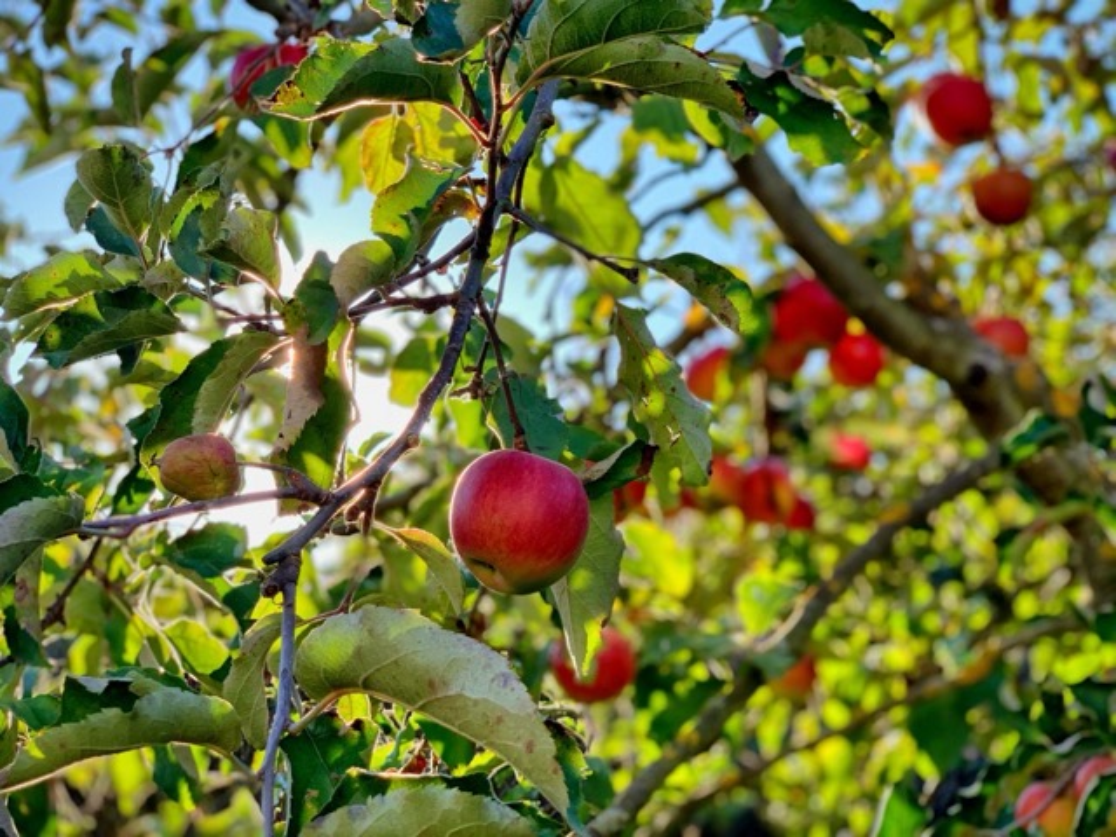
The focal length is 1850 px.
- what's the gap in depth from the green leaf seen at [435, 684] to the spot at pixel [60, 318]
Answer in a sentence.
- The distance from the camera to the spot at pixel [60, 318] minus the distance to the green leaf seen at [435, 684] comes out to 128 mm.
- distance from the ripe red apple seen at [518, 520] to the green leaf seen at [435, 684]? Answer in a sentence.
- The Euclidean distance from the ripe red apple seen at [518, 520] to the green leaf seen at [435, 684] measures 113 mm.
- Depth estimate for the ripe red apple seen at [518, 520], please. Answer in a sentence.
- Seen from the camera, the ripe red apple seen at [518, 520] lies at a depth of 832 mm.
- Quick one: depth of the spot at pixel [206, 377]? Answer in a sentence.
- The distance from the camera to the spot at pixel [206, 377] comes out to 838 mm.
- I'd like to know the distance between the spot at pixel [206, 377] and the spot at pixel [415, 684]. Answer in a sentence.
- The real-world distance between the spot at pixel [206, 377] and the spot at pixel [415, 684] is approximately 186 mm.
